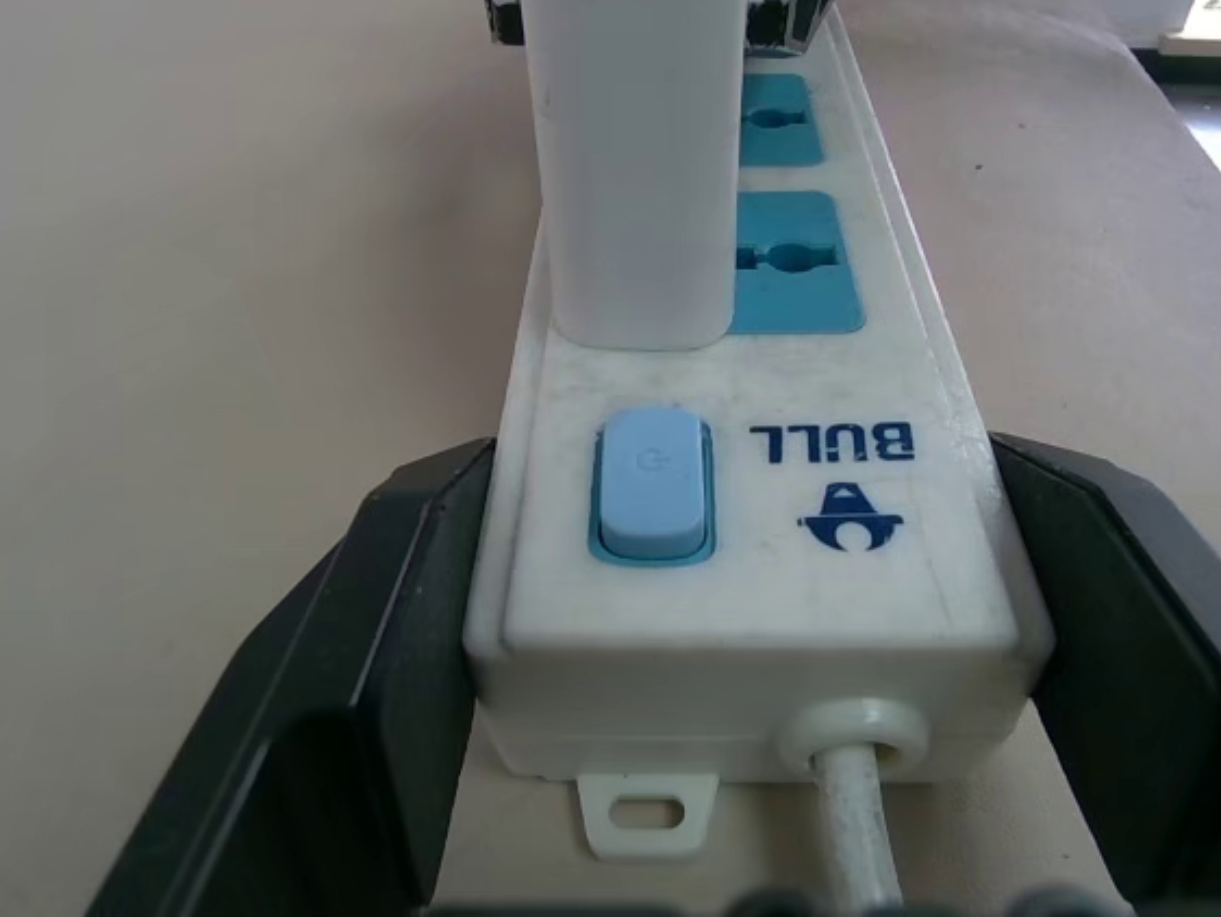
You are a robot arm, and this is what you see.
Which one is less deep in the scene, the white charger at pixel (637,114) or the power strip at pixel (872,329)? Reply in plain English.
=> Checking the white charger at pixel (637,114) against the power strip at pixel (872,329), the one with less depth is the white charger.
Can you tell whether the blue rocker switch at pixel (650,487) is broader than 0.95 inches? Yes or no?
=> No
Depth of the blue rocker switch at pixel (650,487) from the viewer (inches)? Reply in plain English.
=> The distance from the camera to the blue rocker switch at pixel (650,487) comes out to 4 inches.
